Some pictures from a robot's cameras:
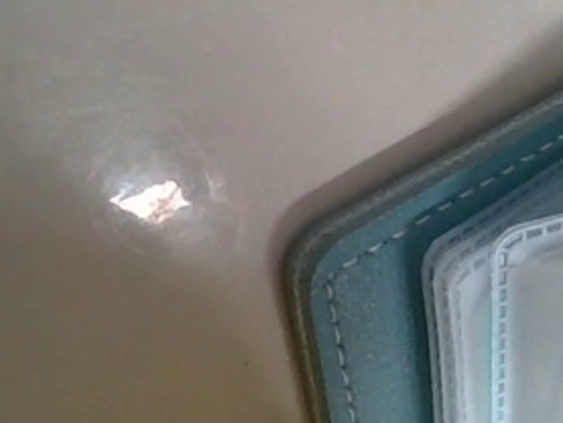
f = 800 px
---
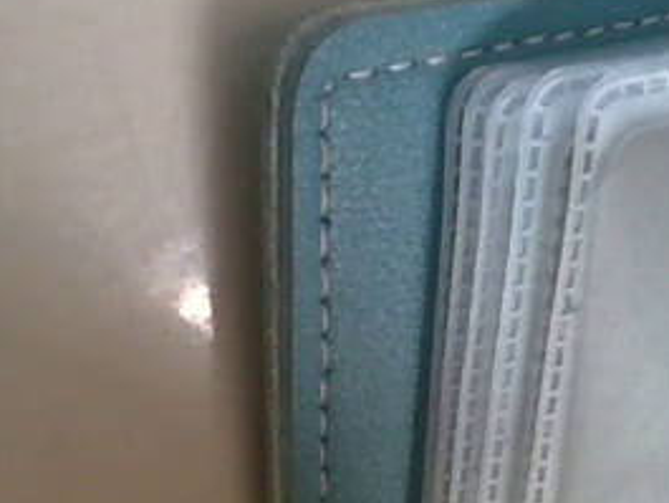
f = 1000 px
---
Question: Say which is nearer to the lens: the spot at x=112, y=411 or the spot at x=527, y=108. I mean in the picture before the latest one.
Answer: the spot at x=112, y=411

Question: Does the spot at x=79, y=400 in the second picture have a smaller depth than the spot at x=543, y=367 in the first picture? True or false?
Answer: true

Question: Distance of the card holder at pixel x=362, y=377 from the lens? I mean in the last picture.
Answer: 7.3 centimeters

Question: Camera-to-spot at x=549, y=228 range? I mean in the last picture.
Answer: 7.2 centimeters

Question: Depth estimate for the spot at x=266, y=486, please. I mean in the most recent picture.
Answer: 7.7 centimeters

